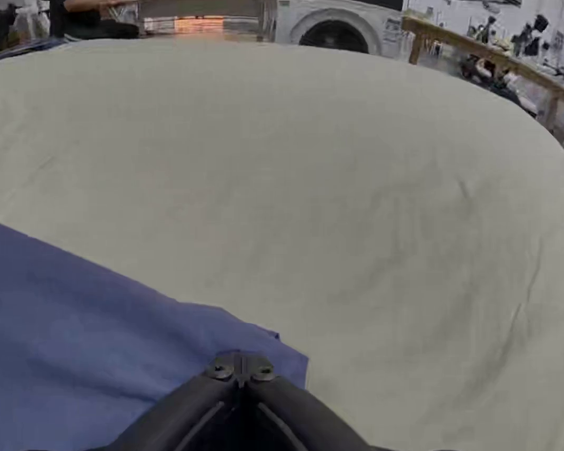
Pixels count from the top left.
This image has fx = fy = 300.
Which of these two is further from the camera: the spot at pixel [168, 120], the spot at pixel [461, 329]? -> The spot at pixel [168, 120].
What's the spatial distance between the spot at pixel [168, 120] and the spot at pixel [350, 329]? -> 283 millimetres.
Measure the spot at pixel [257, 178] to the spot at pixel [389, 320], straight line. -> 145 millimetres.
